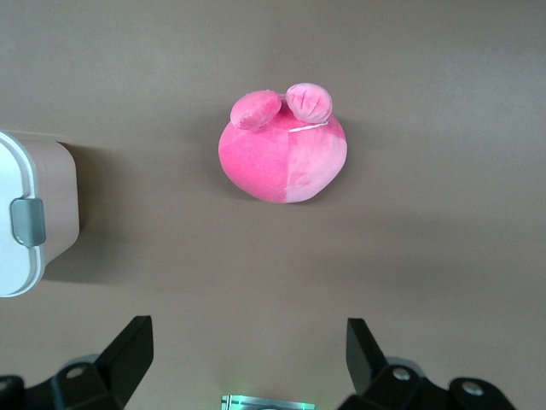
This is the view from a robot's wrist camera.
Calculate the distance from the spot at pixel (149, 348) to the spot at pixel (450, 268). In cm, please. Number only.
58.5
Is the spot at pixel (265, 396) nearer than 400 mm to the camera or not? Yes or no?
No
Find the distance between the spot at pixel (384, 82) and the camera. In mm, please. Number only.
528
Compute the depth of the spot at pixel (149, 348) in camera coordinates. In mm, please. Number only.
158
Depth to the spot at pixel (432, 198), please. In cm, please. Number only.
57.1
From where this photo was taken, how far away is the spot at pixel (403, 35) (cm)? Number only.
51.2
